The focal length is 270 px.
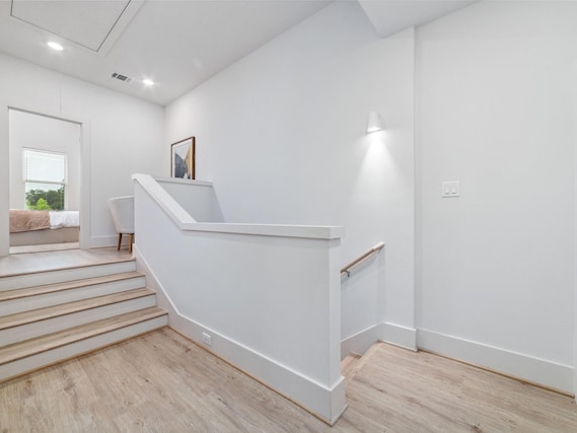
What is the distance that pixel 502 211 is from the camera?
73.5 inches

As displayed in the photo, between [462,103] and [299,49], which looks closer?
[462,103]

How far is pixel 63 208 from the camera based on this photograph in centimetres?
677

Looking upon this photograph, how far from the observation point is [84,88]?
4.27 meters

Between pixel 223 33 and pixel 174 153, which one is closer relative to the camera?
pixel 223 33

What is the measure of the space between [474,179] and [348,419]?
5.82ft

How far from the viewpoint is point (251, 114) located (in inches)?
139

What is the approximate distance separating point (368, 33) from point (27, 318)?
3.67 m

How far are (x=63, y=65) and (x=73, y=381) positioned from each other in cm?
417

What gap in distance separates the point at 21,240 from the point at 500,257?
6.81m

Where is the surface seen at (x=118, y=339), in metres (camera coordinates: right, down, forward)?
(-1.45, 1.05, 2.34)

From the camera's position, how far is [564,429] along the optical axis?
1373mm

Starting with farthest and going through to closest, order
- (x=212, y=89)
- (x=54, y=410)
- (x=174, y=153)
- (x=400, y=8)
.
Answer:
(x=174, y=153) > (x=212, y=89) > (x=400, y=8) > (x=54, y=410)

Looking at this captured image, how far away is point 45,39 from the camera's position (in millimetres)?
3276

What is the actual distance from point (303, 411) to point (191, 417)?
621 millimetres

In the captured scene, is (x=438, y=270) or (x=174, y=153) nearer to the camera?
(x=438, y=270)

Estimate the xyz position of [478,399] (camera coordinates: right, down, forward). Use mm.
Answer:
(1118, 1076, 1598)

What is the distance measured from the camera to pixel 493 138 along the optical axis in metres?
1.89

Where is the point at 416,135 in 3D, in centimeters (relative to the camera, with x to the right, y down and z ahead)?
(103, -65, 218)

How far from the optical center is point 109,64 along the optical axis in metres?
3.81

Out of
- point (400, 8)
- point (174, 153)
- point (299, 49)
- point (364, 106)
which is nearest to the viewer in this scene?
point (400, 8)

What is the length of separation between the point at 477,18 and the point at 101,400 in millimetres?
3548

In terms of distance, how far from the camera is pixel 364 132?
2.44 metres
